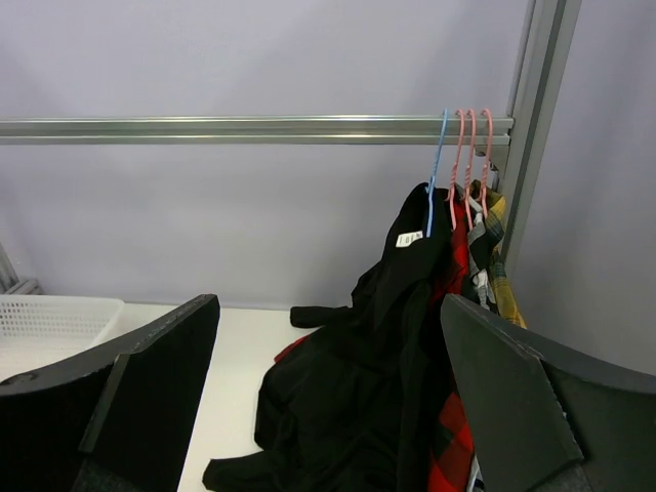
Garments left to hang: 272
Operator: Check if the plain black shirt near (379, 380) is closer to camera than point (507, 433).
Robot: no
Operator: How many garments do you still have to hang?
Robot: I still have 272 garments to hang.
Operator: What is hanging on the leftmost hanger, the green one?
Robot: That hanger is blue; it holds a black garment.
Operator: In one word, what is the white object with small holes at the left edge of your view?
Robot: Basket
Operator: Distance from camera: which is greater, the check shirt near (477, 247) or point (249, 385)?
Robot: point (249, 385)
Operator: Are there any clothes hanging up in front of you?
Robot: Yes, there are clothes hanging from the rail.
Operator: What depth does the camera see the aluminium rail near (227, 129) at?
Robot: 48.8 cm
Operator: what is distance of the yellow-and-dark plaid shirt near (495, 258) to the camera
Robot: 43.3 cm
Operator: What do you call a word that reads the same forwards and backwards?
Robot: A palindrome
